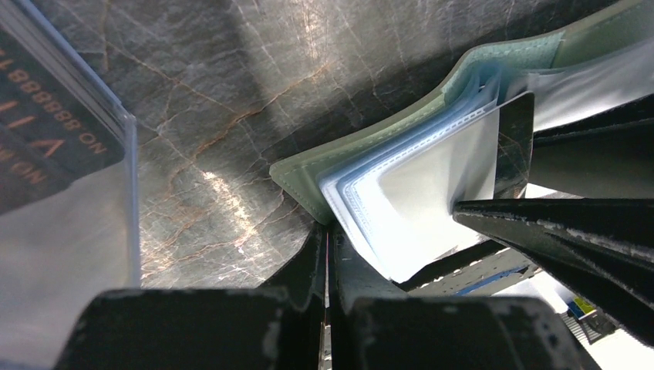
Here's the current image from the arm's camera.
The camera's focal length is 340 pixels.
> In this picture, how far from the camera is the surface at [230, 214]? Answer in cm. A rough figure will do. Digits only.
12
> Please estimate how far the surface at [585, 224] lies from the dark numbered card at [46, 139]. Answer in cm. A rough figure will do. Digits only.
13
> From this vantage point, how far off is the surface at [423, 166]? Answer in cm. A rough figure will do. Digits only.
13
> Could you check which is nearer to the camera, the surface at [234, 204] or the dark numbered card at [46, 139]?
dark numbered card at [46, 139]
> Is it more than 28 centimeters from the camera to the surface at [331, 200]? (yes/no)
no
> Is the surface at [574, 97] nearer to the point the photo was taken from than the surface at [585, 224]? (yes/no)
no
